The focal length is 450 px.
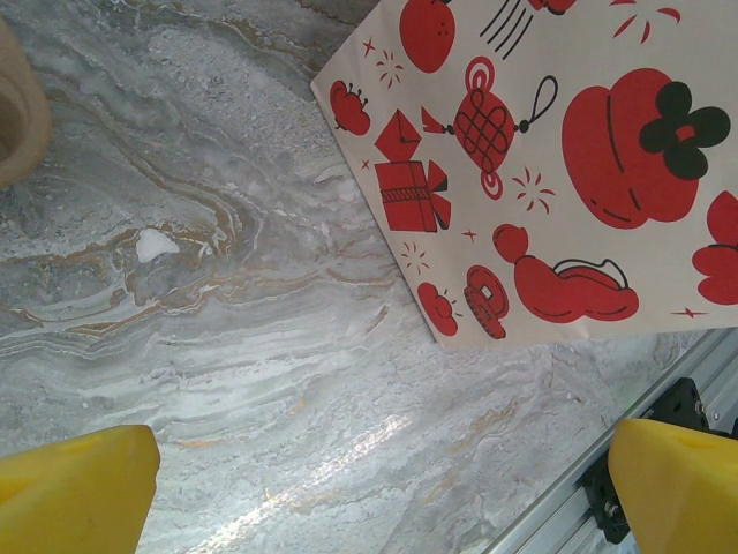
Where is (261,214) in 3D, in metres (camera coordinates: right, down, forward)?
(-0.071, -0.040, 0.284)

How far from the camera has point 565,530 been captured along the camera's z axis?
15.10 inches

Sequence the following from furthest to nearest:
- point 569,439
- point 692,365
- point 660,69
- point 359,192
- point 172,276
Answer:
point 692,365, point 569,439, point 359,192, point 172,276, point 660,69

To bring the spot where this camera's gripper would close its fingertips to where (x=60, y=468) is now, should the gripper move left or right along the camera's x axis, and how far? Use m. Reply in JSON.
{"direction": "left", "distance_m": 0.052}

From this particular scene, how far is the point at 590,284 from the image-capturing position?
20.6 centimetres

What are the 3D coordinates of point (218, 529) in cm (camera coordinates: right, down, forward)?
(-8.8, 14.1, 25.2)

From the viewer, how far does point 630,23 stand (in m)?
0.150

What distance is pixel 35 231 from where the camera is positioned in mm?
225

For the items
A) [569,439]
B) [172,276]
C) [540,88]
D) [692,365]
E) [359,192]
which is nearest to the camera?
[540,88]

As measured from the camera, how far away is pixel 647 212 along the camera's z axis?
0.172m

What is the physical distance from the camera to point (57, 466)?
72 mm

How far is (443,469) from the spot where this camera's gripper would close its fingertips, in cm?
26.3

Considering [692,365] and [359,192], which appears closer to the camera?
[359,192]

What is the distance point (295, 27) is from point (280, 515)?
31.8cm

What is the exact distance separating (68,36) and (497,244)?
257 mm

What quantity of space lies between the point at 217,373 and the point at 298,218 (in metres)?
0.108

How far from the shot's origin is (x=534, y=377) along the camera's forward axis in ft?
1.262

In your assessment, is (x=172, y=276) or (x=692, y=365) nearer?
(x=172, y=276)

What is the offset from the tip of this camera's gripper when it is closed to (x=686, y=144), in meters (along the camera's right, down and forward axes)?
(0.105, -0.080, 0.060)

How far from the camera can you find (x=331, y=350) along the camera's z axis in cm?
29.7

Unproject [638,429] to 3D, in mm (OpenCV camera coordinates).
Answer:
(50, 29, 85)

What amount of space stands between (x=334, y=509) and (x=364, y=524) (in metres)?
0.025

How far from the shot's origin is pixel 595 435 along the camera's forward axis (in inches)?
16.35

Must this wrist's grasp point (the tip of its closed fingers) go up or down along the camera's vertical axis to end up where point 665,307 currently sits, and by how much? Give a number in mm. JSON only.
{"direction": "up", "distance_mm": 23}

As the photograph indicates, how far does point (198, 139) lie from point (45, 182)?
8.3 cm

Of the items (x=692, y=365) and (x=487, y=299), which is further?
(x=692, y=365)

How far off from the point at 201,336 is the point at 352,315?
0.320ft
